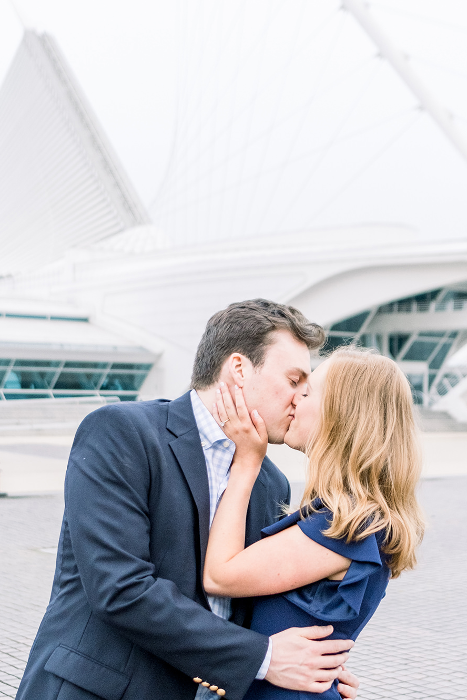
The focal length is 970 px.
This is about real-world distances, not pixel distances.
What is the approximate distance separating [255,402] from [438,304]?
44140 mm

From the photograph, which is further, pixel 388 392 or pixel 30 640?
pixel 30 640

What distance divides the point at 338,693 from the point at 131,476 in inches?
26.0

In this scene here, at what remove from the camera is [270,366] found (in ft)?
6.73

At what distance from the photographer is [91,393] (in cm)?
4533

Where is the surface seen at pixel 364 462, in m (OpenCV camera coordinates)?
(0.27, 0.23, 2.01)

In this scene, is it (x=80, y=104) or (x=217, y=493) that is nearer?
(x=217, y=493)

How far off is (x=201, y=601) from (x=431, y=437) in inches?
1341

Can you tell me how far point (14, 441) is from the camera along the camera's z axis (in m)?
27.7

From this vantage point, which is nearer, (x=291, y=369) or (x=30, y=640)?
(x=291, y=369)

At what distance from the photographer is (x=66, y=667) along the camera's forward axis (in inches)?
74.0

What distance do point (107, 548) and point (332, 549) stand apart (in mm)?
457

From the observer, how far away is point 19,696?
1978mm

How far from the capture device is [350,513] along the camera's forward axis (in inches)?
76.0

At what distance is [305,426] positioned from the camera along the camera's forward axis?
2089 mm

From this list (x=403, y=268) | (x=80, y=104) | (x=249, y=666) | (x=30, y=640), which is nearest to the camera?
(x=249, y=666)

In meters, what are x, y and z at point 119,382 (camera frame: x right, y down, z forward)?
(-5.55, 1.61, 47.18)

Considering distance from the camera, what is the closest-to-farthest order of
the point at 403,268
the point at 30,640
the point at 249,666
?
1. the point at 249,666
2. the point at 30,640
3. the point at 403,268

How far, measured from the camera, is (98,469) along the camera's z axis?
73.9 inches

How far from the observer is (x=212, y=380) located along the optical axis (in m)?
2.10

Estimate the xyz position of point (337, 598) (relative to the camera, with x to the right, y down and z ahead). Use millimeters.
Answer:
(214, 511, 1964)

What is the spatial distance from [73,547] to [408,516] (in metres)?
0.71

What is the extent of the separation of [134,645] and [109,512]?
0.91ft
